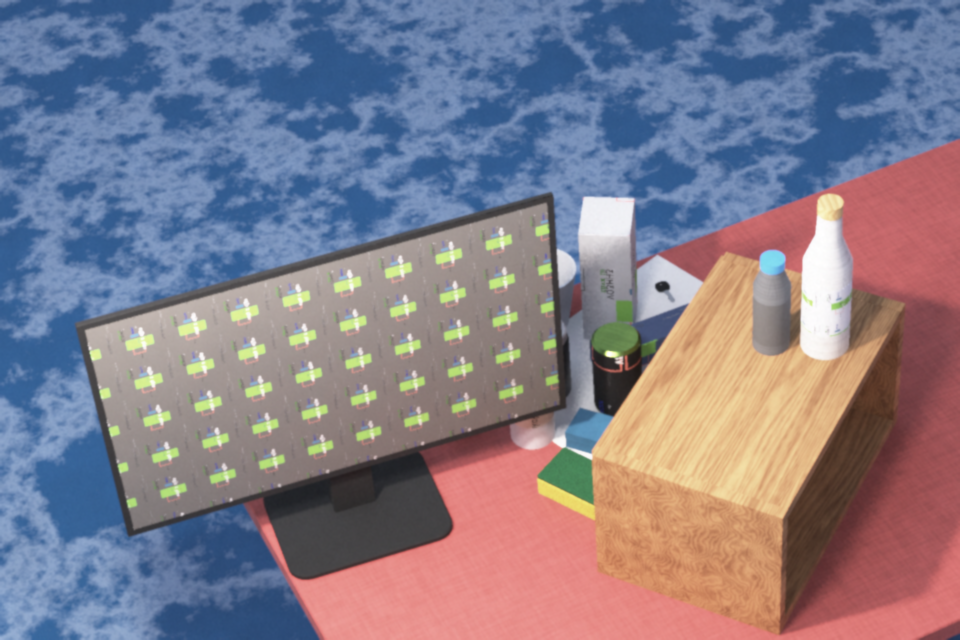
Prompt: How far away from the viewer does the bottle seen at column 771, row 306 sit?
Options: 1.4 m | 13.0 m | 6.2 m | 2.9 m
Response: 2.9 m

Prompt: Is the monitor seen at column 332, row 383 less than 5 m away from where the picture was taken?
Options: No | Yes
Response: Yes

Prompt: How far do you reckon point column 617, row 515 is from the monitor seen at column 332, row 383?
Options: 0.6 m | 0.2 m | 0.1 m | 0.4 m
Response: 0.4 m

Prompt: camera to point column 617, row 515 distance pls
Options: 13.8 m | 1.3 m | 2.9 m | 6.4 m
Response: 2.9 m

